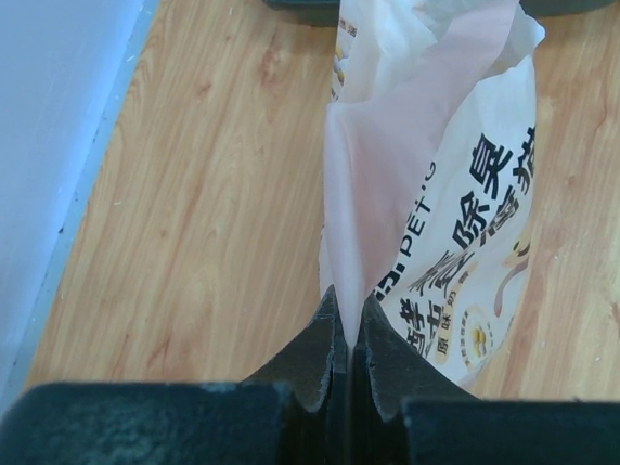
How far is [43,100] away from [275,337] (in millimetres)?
318

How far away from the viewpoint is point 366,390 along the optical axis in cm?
7.2

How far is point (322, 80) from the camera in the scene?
0.444 metres

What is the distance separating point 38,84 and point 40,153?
0.215 ft

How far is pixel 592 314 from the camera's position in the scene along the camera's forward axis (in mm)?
339

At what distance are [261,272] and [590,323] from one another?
0.276 m

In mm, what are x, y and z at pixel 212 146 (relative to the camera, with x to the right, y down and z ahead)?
(-93, -83, 468)

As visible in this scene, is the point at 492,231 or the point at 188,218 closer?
the point at 492,231

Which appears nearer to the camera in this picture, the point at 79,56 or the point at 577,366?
the point at 577,366

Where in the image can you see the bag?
[439,193]

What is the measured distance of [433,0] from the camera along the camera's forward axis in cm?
15.9

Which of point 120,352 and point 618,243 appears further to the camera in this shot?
point 120,352

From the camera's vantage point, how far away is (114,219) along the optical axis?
1.602ft

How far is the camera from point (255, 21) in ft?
1.569

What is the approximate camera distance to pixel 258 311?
42.5 centimetres

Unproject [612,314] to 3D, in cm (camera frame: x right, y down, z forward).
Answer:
(23.2, 6.3, 33.5)

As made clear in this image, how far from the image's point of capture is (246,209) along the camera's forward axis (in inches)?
17.55

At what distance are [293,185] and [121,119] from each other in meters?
0.206
